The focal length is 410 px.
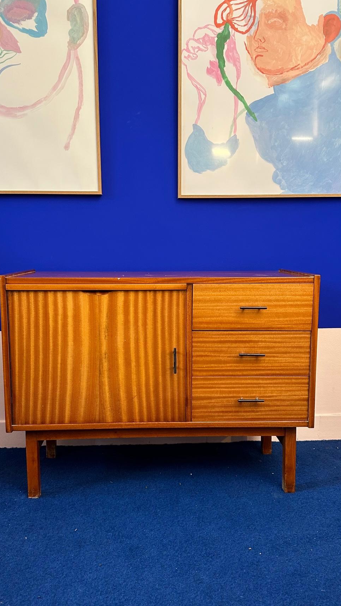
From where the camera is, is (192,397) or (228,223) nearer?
(192,397)

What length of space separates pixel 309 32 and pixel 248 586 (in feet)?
6.61

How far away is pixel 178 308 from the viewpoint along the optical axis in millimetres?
1384

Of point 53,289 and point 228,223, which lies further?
point 228,223

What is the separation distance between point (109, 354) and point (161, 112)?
42.5 inches

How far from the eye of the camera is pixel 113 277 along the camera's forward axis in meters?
1.37

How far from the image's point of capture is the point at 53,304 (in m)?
1.35

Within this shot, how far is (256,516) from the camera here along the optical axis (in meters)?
1.31

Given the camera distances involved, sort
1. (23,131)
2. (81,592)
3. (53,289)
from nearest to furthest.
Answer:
(81,592), (53,289), (23,131)

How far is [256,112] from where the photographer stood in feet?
5.85

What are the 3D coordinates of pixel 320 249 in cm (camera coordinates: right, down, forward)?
(68, -24, 189)

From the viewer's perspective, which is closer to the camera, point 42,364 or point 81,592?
point 81,592

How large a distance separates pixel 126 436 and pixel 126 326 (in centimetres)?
40

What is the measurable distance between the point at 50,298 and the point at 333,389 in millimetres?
1367

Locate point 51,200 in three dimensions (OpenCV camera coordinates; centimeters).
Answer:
(-52, -44, 180)

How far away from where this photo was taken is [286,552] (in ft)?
3.74

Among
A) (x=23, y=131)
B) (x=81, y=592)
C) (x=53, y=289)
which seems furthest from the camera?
(x=23, y=131)

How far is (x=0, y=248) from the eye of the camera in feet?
5.95

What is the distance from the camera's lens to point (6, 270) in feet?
5.97

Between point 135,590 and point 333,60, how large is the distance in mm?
2055

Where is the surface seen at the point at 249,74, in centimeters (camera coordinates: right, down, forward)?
(33, -95, 176)

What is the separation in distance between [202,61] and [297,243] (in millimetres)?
864

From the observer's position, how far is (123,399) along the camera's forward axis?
1.39 m
